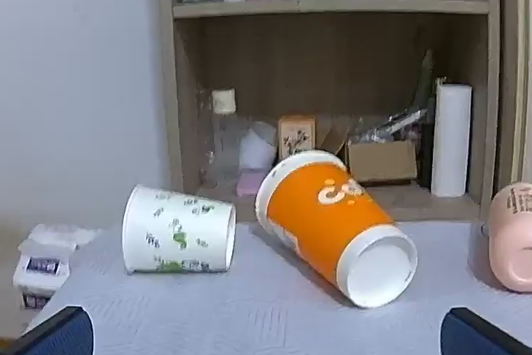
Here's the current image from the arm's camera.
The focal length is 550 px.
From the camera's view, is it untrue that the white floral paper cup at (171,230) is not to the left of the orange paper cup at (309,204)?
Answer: yes
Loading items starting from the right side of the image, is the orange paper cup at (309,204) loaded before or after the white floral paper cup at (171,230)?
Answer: before
